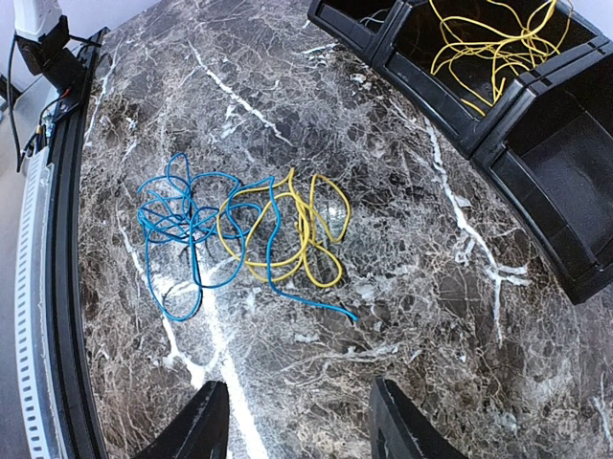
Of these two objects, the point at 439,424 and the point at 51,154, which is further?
the point at 51,154

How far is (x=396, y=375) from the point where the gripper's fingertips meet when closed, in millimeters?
115

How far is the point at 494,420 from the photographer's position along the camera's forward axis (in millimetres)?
155

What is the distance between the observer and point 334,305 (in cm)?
21.0

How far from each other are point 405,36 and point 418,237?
163 mm

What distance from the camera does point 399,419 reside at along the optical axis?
7.0cm

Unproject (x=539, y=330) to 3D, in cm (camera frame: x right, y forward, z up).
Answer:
(15.9, 16.8, -6.6)

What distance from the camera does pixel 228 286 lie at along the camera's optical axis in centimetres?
23.3

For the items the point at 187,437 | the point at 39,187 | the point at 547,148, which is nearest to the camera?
the point at 187,437

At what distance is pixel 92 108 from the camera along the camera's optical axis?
0.396 m

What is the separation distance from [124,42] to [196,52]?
0.750ft

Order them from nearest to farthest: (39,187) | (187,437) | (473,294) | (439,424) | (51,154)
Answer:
(187,437), (439,424), (473,294), (39,187), (51,154)

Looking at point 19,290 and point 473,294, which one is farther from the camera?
point 19,290

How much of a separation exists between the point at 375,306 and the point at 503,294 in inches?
3.45

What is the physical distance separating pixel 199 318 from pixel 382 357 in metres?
0.131

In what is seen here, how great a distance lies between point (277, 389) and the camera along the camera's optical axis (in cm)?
19.6

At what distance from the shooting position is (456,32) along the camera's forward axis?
0.240m

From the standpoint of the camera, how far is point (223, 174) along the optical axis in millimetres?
270

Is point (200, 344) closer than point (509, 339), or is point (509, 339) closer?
point (509, 339)

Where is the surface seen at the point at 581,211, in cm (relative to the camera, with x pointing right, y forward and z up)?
(21.8, 18.6, 1.4)

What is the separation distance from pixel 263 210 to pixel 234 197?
1.22 inches

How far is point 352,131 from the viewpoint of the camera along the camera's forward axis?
0.263 m

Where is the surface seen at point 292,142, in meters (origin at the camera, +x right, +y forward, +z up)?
(-0.004, 0.273, 0.075)

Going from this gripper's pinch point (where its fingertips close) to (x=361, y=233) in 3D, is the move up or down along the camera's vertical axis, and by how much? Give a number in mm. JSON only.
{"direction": "up", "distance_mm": 49}

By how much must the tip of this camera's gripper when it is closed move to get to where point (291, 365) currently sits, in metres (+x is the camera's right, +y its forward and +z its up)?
(-0.004, 0.107, -0.036)

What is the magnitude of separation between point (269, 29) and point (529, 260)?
0.377m

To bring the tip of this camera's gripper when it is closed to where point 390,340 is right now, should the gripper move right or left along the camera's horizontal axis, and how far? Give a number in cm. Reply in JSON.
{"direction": "right", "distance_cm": 5.8}
